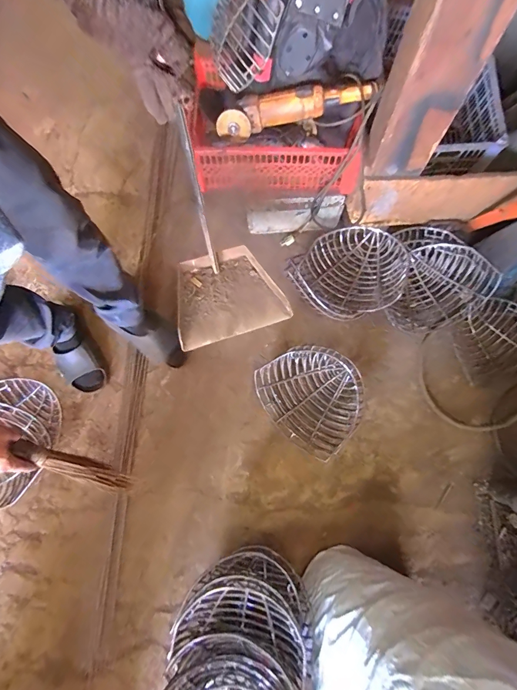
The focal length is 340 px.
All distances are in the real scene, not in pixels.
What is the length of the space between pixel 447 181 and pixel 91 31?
766 millimetres

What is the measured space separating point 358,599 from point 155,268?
98.2 cm

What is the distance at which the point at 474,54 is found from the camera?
1.865 feet

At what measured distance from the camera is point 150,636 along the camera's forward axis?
2.616 ft

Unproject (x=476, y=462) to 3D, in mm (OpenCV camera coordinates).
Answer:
(555, 300, 869)

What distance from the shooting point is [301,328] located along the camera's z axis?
101.1 centimetres

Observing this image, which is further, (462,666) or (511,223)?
(511,223)

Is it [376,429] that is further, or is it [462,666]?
[376,429]

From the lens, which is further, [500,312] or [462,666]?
[500,312]

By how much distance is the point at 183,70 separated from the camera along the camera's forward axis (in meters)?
0.376

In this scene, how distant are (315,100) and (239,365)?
26.26 inches

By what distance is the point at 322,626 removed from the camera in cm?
68.4

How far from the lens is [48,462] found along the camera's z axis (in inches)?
24.07

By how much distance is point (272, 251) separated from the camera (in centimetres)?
106.8

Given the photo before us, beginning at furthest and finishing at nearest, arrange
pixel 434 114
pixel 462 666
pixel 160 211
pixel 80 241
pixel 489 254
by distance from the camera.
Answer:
pixel 160 211 > pixel 489 254 > pixel 434 114 > pixel 80 241 > pixel 462 666

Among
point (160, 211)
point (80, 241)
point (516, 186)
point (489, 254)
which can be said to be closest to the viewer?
point (80, 241)

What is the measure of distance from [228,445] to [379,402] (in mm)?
436

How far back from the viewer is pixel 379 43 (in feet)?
2.426

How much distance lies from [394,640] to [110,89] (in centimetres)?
158.9

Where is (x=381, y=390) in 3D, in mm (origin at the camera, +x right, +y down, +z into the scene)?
(346, 128, 961)

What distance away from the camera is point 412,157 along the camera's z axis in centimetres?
76.6

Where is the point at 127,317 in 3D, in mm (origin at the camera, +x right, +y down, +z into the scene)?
(-319, -67, 835)

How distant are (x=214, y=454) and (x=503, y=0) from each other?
1.019 meters
